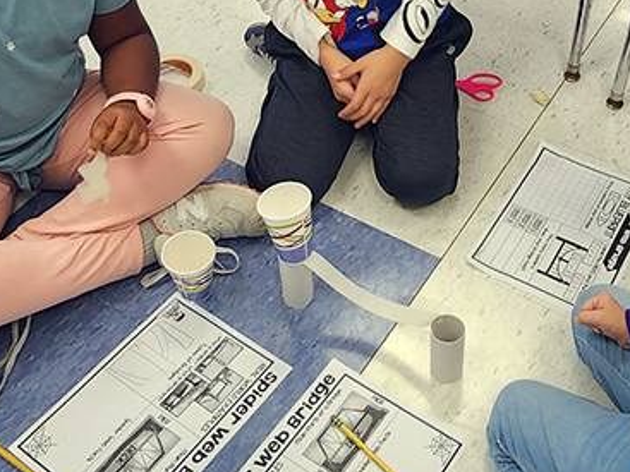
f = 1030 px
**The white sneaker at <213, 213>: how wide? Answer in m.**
about 0.074 m

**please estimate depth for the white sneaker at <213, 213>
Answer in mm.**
about 1386 mm

